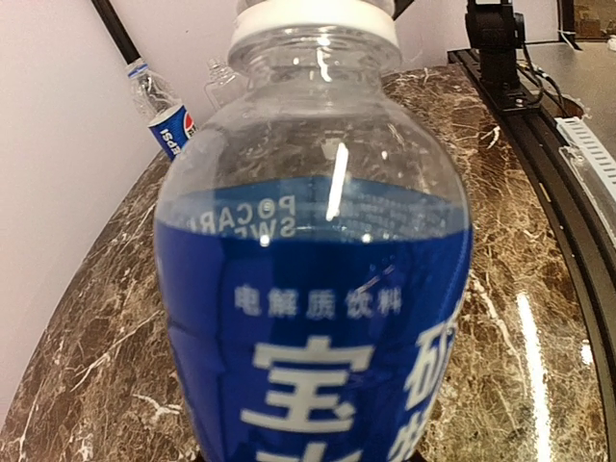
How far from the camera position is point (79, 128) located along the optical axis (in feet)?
1.88

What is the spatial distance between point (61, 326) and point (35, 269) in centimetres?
13.3

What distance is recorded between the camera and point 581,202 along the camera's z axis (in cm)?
24.5

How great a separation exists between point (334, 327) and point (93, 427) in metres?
0.38

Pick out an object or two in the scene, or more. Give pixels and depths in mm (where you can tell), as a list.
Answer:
- unlabelled clear bottle (223, 82)
- Pepsi bottle (166, 114): 403 mm

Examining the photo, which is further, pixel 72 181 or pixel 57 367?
pixel 72 181

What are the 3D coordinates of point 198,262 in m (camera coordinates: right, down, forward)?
(-0.016, 0.005, 0.051)

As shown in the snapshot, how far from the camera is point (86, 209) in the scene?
1.898 feet

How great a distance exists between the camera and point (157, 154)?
0.74 metres

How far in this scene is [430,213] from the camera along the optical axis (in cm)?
5.5

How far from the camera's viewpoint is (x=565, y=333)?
0.601 ft

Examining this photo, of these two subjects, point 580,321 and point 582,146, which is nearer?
point 580,321

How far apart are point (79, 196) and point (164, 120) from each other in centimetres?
32.0

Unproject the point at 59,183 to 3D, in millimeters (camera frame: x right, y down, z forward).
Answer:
(-469, -95, 521)

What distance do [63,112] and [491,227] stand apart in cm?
75.6

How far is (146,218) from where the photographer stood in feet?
1.75

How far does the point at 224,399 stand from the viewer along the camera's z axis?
0.05 metres

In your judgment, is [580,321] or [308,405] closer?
[308,405]
